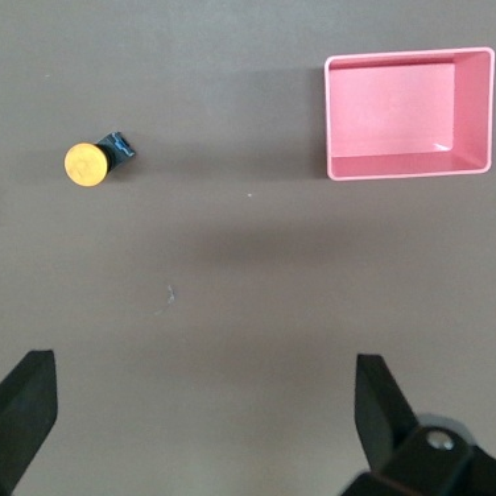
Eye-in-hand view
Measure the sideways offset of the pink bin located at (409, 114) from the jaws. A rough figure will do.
18 centimeters to the right
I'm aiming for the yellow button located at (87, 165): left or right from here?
left
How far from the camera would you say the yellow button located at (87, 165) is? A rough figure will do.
about 45 centimeters
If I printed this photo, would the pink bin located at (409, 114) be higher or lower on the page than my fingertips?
higher
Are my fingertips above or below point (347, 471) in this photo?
above
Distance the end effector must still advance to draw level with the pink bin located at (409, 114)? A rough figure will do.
about 36 centimeters
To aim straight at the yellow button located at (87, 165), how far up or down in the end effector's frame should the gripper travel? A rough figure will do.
4 centimeters up
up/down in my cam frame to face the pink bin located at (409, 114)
up
